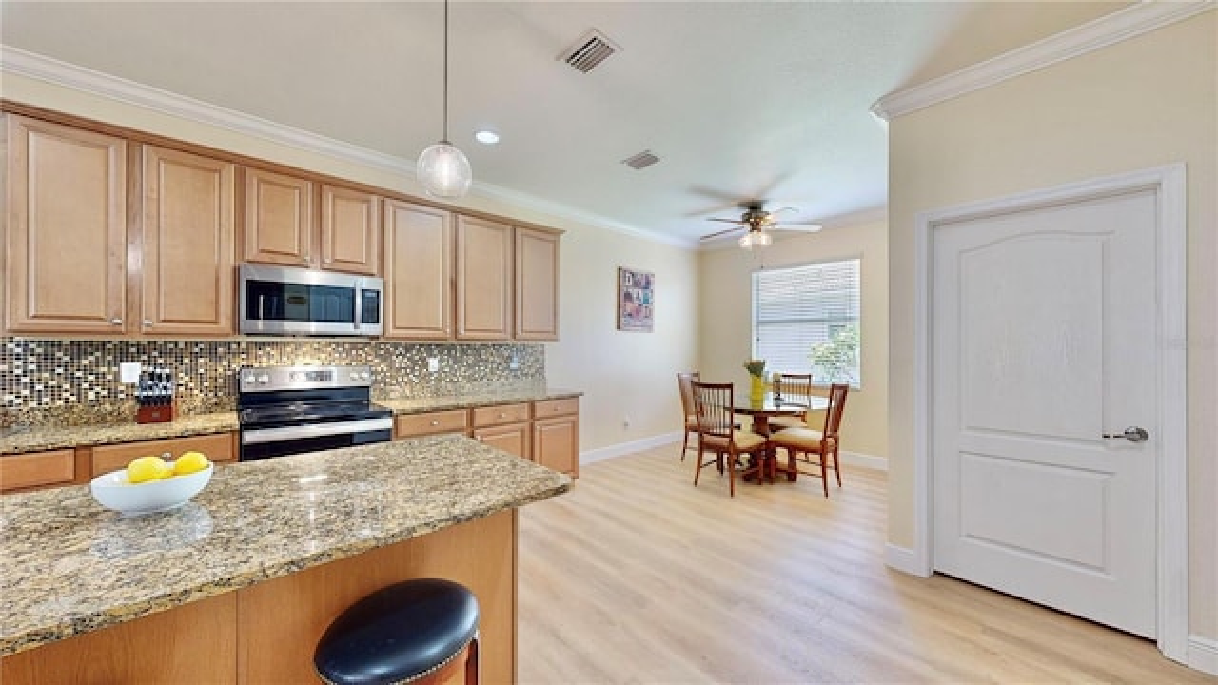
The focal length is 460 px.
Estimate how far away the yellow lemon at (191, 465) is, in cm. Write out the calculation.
Opposite edges: (172, 469), (210, 461)
Real span ~ 10.0 cm
Span in the image = sqrt((210 - 172)**2 + (469 - 461)**2) = 39 px
Distance from the camera = focal length * real span / span in the image = 460 * 10.0 / 39 = 117.9 cm
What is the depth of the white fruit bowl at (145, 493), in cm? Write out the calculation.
Opposite edges: (90, 489), (211, 480)
Real span ~ 28.3 cm
Span in the image = sqrt((211 - 90)**2 + (489 - 480)**2) = 121 px
Distance from the camera = focal length * real span / span in the image = 460 * 28.3 / 121 = 107.6 cm
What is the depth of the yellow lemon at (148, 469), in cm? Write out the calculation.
Opposite edges: (125, 473), (172, 465)
Real span ~ 11.5 cm
Span in the image = sqrt((172 - 125)**2 + (473 - 465)**2) = 48 px
Distance from the camera = focal length * real span / span in the image = 460 * 11.5 / 48 = 110.2 cm
